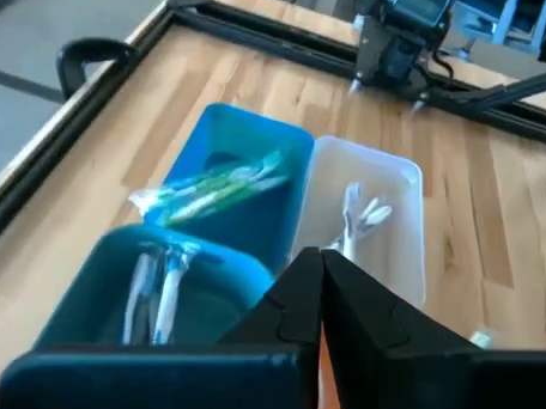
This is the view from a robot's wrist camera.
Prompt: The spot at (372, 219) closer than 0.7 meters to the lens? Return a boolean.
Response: True

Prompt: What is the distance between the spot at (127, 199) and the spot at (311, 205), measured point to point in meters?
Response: Roughly 0.206 meters.

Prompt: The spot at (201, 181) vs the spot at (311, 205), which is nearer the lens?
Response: The spot at (201, 181).

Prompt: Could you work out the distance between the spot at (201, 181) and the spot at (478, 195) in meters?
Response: Roughly 0.385 meters.

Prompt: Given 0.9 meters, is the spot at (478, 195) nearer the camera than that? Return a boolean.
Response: True

